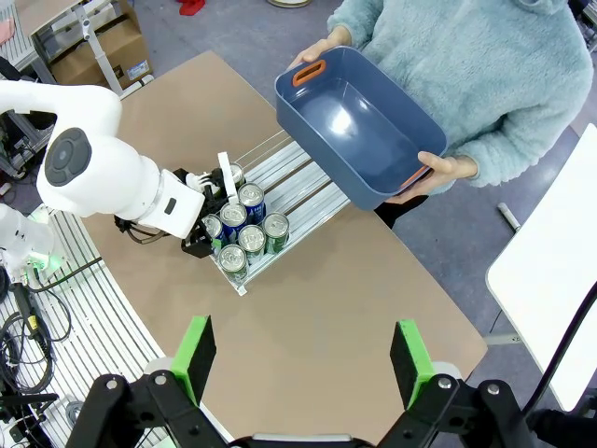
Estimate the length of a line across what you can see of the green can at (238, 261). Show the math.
Physical size ≈ 4.8 cm
Opposite edges: (224, 271), (246, 256)
Size in pixels = √((246 − 224)² + (271 − 256)²) = 27 px
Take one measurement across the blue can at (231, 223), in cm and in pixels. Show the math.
Physical size ≈ 4.6 cm
Opposite edges: (222, 223), (246, 223)
Size in pixels = 246 − 222 = 24 px
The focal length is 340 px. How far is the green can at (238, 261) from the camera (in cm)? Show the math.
Distance = focal length × physical size / size in pixels = 340 × 4.8 / 27 = 60.4 cm
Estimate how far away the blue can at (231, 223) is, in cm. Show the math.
Distance = focal length × physical size / size in pixels = 340 × 4.6 / 24 = 65.2 cm
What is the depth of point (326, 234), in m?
0.78
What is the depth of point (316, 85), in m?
0.62
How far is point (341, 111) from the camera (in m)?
0.63
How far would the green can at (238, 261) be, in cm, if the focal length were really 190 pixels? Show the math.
Distance = focal length × physical size / size in pixels = 190 × 4.8 / 27 = 33.8 cm
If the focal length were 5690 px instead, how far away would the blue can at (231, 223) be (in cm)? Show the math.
Distance = focal length × physical size / size in pixels = 5690 × 4.6 / 24 = 1090.6 cm
